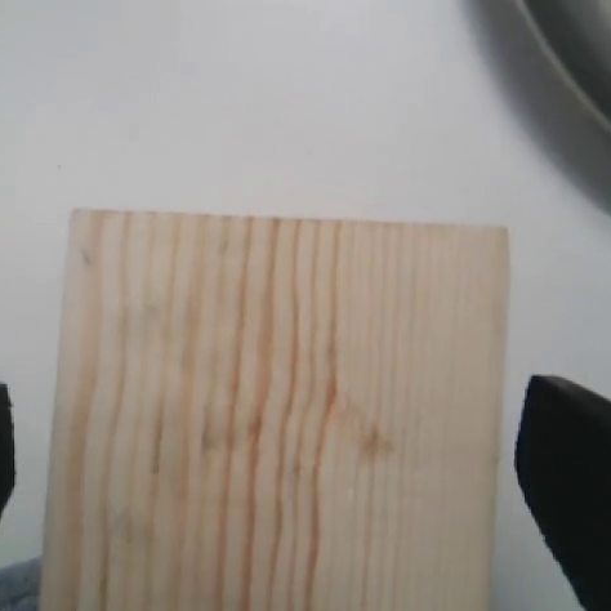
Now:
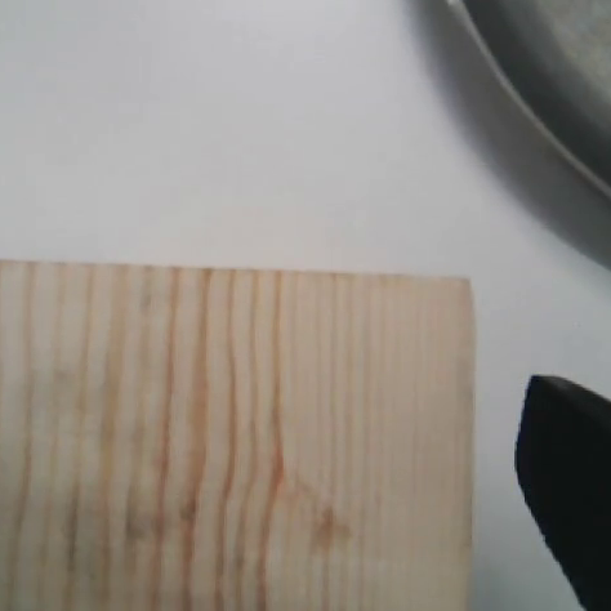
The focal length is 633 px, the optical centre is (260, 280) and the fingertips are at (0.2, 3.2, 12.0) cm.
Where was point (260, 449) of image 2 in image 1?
[317, 375]
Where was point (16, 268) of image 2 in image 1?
[115, 217]
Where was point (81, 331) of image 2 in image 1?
[168, 272]
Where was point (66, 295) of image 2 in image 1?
[156, 241]
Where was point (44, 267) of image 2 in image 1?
[139, 216]
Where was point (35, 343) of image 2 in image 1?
[129, 281]
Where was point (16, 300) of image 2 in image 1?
[115, 245]
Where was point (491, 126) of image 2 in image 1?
[536, 98]
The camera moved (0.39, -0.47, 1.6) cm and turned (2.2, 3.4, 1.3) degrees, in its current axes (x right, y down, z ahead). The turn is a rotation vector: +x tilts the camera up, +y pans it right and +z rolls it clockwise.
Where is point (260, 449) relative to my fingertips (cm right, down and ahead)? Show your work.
Match in image 1: (317, 375)
Lens distortion: small
Without the rotation = (317, 375) rotated by (-2.2, -3.4, -1.3) degrees = (282, 399)
Disparity in y = 399 - 449 = -50 px
Pixels from centre = 399 - 280 = 119 px
Depth = (focal length * move down - pixels from centre * move ahead) / disparity = (633 * (-0.47) - 119 * 1.6) / (-50) = (-297.51 - 190.4) / (-50) = -487.91 / (-50) = 9.8 cm
Right of the camera = (x - centre x) * depth / focal length = (260 - 260) * 9.8 / 633 = 0.0 cm
Down from the camera = (y - centre y) * depth / focal length = (449 - 280) * 9.8 / 633 = 2.6 cm
Offset = (right, down, depth) - fingertips = (0.0, 2.6, 9.8) - (0.2, 3.2, 12.0) = (-0.2, -0.6, -2.2) cm
Between the fingers? maybe
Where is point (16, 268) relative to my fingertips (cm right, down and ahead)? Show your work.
Match in image 1: (115, 217)
Lens distortion: small
Without the rotation = (115, 217) rotated by (-2.2, -3.4, -1.3) degrees = (74, 244)
Disparity in x = 74 - 16 = 58 px
Pixels from centre = 74 - 260 = -186 px
Depth = (focal length * move right - pixels from centre * move ahead) / disparity = (633 * 0.39 - (-186) * 1.6) / 58 = (246.87 - (-297.6)) / 58 = 544.47 / 58 = 9.4 cm
Right of the camera = (x - centre x) * depth / focal length = (16 - 260) * 9.4 / 633 = -3.6 cm
Down from the camera = (y - centre y) * depth / focal length = (268 - 280) * 9.4 / 633 = -0.2 cm
Offset = (right, down, depth) - fingertips = (-3.6, -0.2, 9.4) - (0.2, 3.2, 12.0) = (-3.8, -3.4, -2.6) cm
Between the fingers? no
